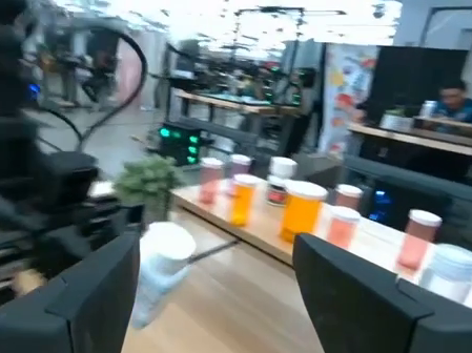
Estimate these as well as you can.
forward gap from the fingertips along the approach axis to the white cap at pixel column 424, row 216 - 24.0cm
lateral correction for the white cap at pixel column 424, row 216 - right
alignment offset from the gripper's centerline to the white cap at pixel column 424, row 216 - 24.4cm right, 10.2cm down
